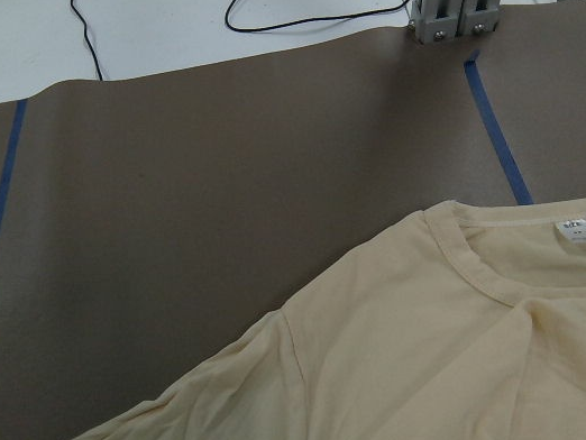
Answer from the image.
How far is the spot at [56, 356] from me, looking through this camera? -> 341 mm
How far is the spot at [298, 230] from me, looking through this camera? -> 373 mm
How far is the spot at [138, 137] from me, looking through this camera? -> 439 mm
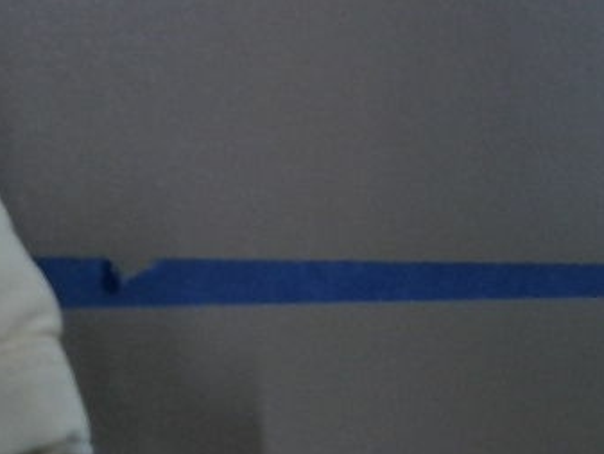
How far is the spot at [511, 22] from me, looking through this camera? -> 246 mm
How far is the spot at [560, 363] from me, looking through this camera? -> 247 mm
How far is the spot at [92, 368] from me, looking through this camera? -> 158 mm
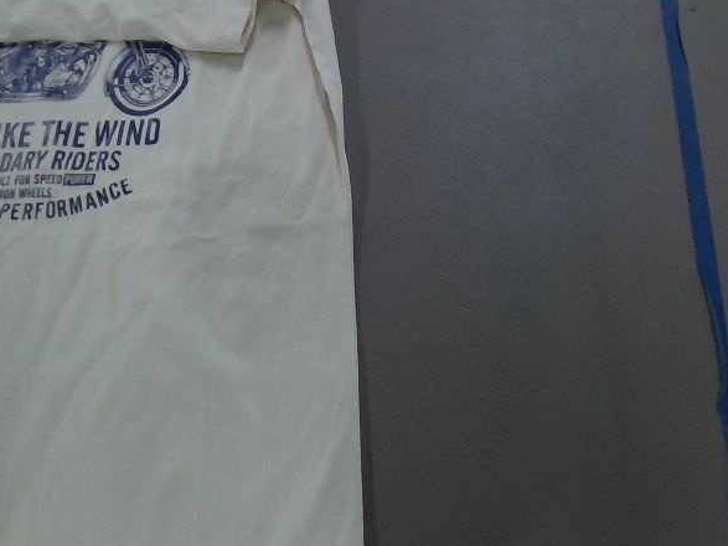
How far is the spot at [443, 534] from me, looking through this camera? -> 261 mm
How far is the spot at [470, 411] from me, looking through this camera? -> 274 mm
How far is the spot at [350, 68] from me, looking through this camera? -> 333 mm
